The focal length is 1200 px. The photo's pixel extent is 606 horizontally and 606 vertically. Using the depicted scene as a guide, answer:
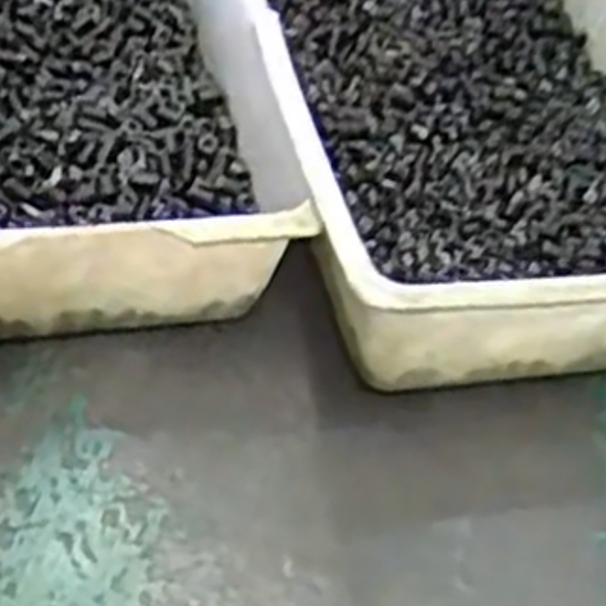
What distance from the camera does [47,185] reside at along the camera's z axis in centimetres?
35.0

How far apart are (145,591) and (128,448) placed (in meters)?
0.043

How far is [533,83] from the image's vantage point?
406 millimetres

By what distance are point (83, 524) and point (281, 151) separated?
11.6 cm

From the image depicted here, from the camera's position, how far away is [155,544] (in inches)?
11.90

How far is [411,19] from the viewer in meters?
0.415

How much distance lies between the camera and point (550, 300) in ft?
0.994

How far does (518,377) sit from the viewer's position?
34.3 centimetres

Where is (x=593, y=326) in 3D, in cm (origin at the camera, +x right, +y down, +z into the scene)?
(7.7, 0.7, 32.7)

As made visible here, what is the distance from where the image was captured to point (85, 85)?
386 millimetres

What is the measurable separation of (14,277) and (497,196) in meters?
0.147

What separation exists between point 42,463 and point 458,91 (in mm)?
181

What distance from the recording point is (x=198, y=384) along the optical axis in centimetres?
34.3

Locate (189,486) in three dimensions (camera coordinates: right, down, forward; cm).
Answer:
(-3.0, 4.9, 31.5)

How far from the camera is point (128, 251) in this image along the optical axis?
0.314m

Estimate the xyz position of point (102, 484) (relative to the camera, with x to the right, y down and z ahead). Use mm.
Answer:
(-53, 48, 313)

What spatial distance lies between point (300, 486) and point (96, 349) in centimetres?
7.3
